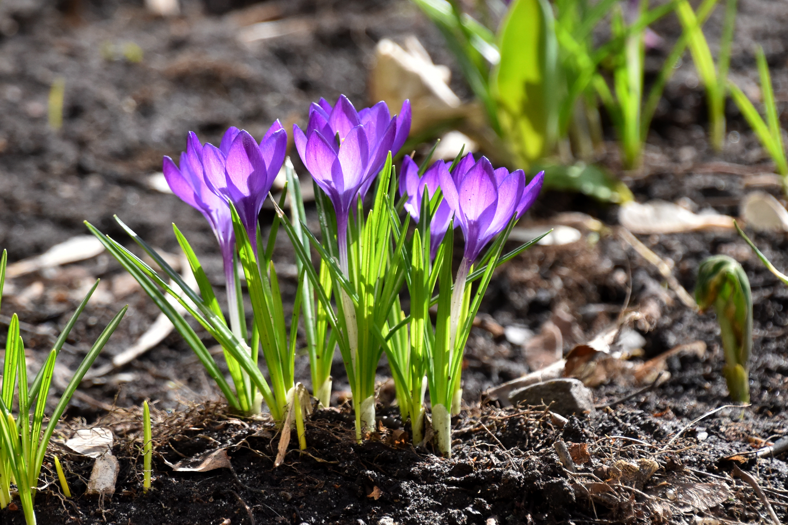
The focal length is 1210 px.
> Which is farther from the spot the photo was taken from, the point at (510, 72) or the point at (373, 314)?
the point at (510, 72)
> What's the distance to the point at (574, 305) from the camera position?
roughly 561 millimeters
> Need depth of the young green sprout located at (729, 317) from the camera.
roughly 442 millimeters
> What's the camera's distance to the crocus stem located at (349, 317)?
roughly 405 millimeters
> the depth at the point at (14, 367)?
roughly 393 millimeters
